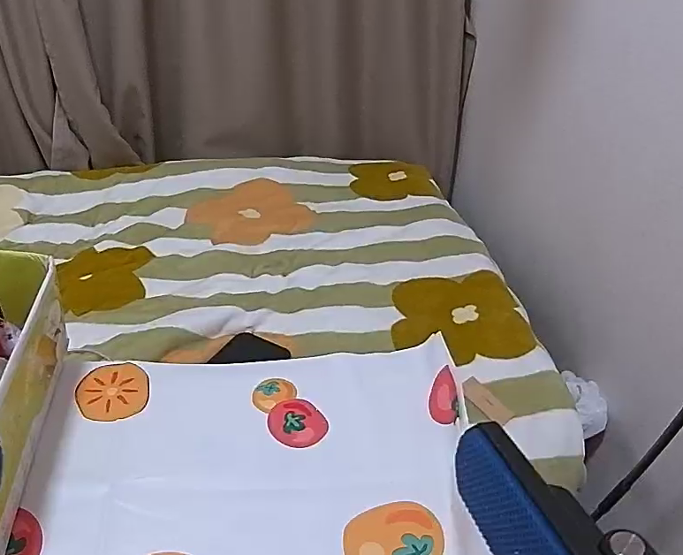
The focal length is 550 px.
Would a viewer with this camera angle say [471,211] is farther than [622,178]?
Yes

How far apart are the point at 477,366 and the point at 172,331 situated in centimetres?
49.5

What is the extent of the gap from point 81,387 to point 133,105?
1.083 meters

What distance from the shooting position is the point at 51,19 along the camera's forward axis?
112.4 centimetres

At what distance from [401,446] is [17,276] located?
43.4cm

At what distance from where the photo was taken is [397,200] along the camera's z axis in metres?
1.303

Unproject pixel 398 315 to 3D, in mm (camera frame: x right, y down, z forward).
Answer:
(100, 66, 945)

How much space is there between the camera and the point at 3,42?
1.130 metres

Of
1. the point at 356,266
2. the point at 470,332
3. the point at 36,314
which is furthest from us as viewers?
the point at 356,266

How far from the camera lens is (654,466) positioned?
2.598 feet

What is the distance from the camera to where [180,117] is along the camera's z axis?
1.449 m

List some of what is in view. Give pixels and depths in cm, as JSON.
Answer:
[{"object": "cloth", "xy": [240, 494], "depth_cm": 44.1}]

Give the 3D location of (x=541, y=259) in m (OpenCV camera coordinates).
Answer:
(0.470, -0.040, 1.205)

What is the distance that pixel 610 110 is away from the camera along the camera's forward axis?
934 mm

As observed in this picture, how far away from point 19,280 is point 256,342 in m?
0.436

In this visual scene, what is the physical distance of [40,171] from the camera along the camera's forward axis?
4.644ft

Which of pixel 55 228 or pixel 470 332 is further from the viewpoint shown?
pixel 55 228

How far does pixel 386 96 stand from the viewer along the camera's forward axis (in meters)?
1.568
